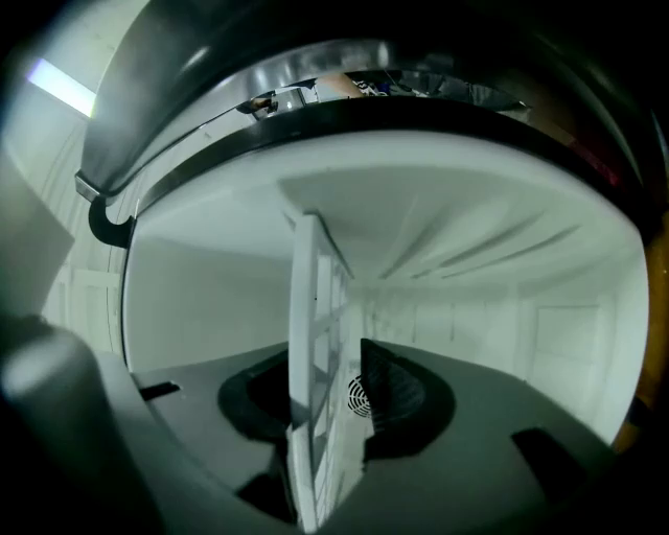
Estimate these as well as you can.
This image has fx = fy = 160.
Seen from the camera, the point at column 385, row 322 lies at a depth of 22.9 centimetres.
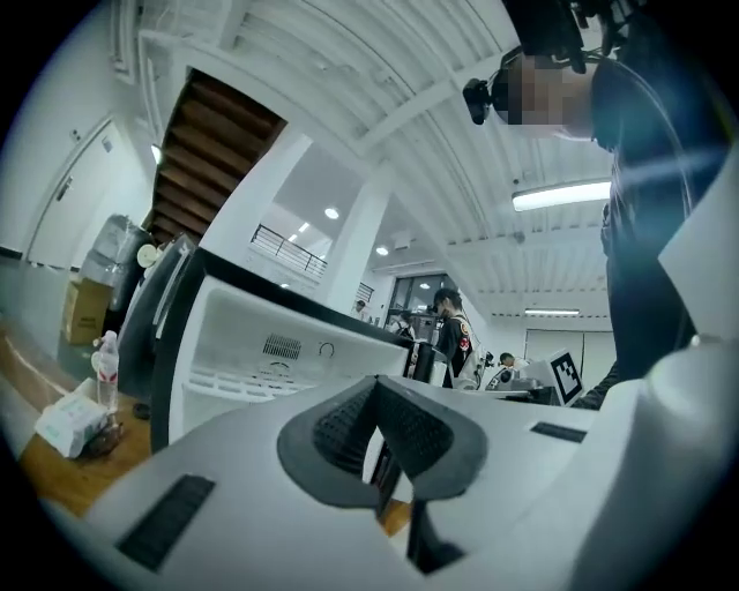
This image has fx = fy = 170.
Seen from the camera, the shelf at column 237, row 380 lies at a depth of 30.3 centimetres.
